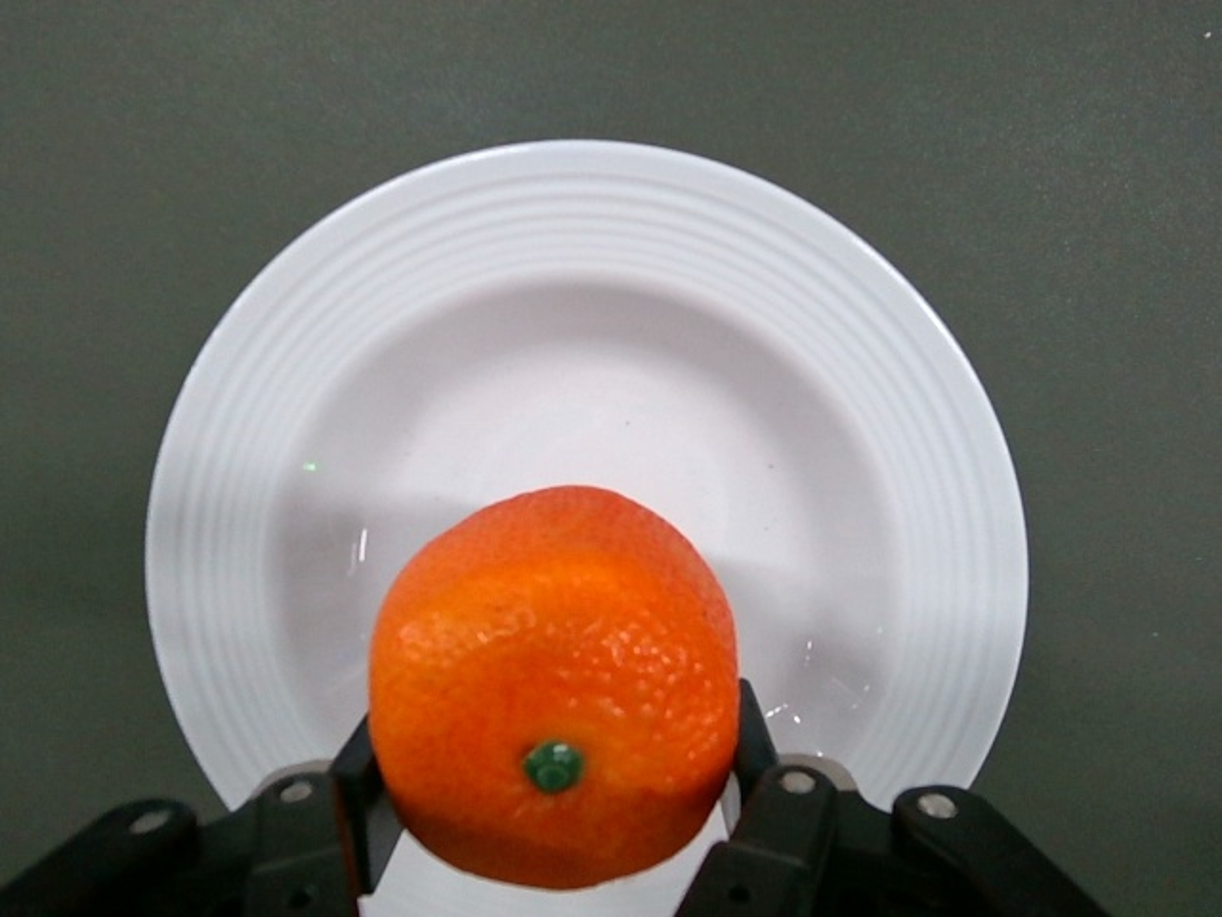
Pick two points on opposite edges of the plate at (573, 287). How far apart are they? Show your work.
Real span ≈ 21.1 cm
Opposite edges: (155, 473), (1012, 473)
Span in pixels = 1012 - 155 = 857 px
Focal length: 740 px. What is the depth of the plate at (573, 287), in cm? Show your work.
Depth = focal length · real span / span in pixels = 740 · 21.1 / 857 = 18.2 cm
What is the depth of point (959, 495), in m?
0.18
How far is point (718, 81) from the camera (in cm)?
19.8
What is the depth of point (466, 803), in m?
0.11
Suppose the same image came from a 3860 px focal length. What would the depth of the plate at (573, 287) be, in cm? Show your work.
Depth = focal length · real span / span in pixels = 3860 · 21.1 / 857 = 95.0 cm
